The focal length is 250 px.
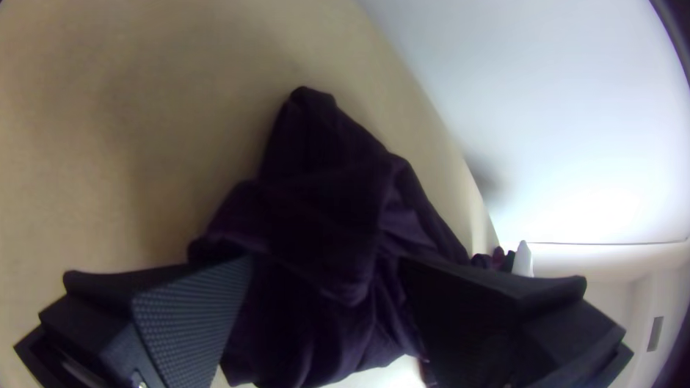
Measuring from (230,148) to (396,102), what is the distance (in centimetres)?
19.2

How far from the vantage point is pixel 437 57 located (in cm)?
37.4

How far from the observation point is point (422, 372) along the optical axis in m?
0.332

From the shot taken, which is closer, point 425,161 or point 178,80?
point 178,80

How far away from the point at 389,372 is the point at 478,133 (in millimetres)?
511

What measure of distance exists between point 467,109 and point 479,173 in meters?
0.263

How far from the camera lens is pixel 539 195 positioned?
0.631 metres

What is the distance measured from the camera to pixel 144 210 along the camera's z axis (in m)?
0.097

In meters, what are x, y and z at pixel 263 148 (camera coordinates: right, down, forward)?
(-0.050, -0.028, 0.149)

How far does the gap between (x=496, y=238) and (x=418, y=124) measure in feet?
2.064

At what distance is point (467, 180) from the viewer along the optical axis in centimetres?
44.5

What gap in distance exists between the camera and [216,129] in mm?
127

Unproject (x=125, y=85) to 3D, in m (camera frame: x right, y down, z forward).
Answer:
(-0.113, -0.058, 0.086)

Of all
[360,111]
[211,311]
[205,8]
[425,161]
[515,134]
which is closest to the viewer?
[211,311]

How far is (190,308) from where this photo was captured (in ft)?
0.177

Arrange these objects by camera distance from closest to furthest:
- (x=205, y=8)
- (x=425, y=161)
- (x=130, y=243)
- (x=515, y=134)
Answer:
(x=130, y=243)
(x=205, y=8)
(x=425, y=161)
(x=515, y=134)

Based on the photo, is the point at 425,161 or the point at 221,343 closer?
the point at 221,343

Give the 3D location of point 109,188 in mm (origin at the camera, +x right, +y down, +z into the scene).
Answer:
(-114, -3, 83)

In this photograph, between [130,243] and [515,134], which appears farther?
[515,134]

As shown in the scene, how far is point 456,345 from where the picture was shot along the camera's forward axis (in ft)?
0.210

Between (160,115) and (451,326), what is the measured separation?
0.523 feet

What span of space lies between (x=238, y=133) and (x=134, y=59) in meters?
0.081

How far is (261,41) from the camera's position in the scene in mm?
146
